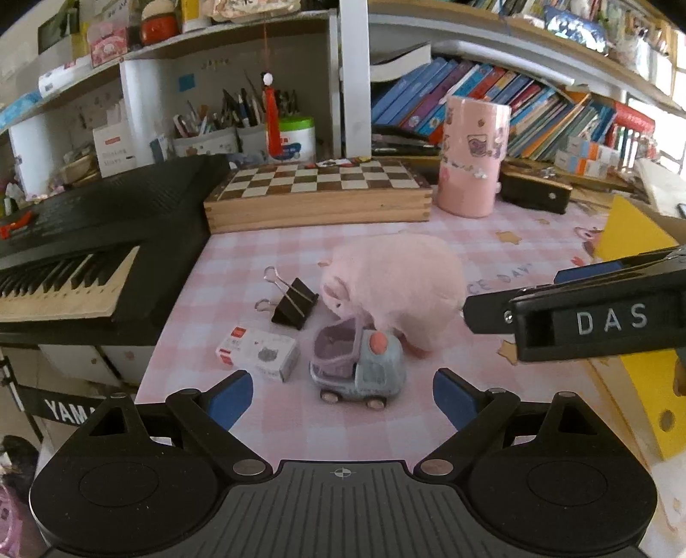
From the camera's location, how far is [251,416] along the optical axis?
0.193 meters

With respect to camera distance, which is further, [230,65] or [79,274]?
[230,65]

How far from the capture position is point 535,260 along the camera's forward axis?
1.076ft

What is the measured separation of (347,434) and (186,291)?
21.7 centimetres

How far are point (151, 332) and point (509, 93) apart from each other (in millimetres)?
699

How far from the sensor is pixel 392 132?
0.505 metres

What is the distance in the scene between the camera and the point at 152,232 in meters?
0.338

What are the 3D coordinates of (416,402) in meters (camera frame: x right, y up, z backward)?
(0.047, -0.070, -0.200)

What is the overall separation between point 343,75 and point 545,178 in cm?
35.1

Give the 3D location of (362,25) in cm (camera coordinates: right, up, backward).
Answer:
(2.5, 38.9, -34.0)

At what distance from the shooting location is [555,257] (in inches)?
13.17

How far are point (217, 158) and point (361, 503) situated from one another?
1.781 ft

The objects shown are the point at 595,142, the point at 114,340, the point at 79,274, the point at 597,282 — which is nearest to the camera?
the point at 597,282

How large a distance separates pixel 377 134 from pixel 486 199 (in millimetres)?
223

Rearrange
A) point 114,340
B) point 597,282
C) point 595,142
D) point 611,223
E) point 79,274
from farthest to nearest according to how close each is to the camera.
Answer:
point 595,142 > point 79,274 > point 114,340 > point 611,223 > point 597,282

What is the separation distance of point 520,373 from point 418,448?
101 mm

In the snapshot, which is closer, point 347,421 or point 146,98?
point 347,421

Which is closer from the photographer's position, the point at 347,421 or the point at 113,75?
the point at 347,421

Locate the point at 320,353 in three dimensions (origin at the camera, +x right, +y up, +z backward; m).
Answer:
(-0.015, -0.034, -0.189)

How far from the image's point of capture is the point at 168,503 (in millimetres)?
44

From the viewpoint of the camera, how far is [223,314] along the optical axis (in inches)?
10.61

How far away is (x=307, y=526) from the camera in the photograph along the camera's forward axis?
0.044 meters

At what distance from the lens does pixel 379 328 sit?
21.4 cm
